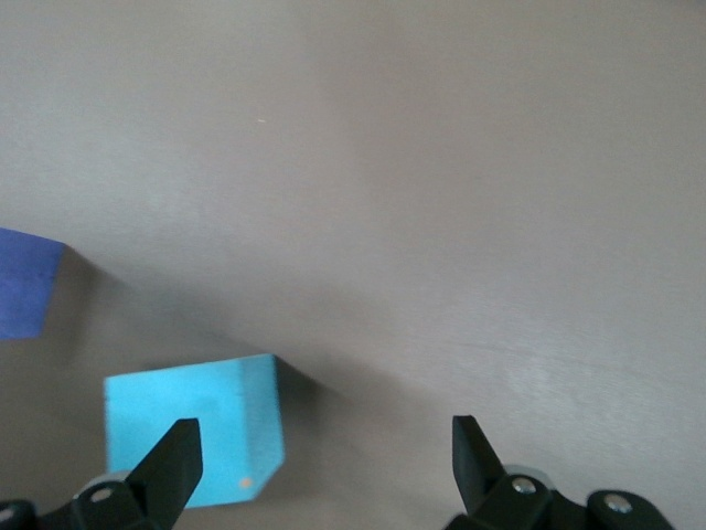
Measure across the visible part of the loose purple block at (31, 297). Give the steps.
Real size ~ 6.0 cm
Edges: (31, 235), (31, 337)
Apparent size = 337 - 235 = 102 px
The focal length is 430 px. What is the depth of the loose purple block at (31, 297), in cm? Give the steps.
Depth = focal length * real size / apparent size = 430 * 6.0 / 102 = 25.3 cm
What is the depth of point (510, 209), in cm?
24.7
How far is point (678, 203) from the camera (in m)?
0.24
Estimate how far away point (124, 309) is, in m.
0.25
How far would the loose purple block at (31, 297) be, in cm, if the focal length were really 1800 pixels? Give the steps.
Depth = focal length * real size / apparent size = 1800 * 6.0 / 102 = 105.9 cm
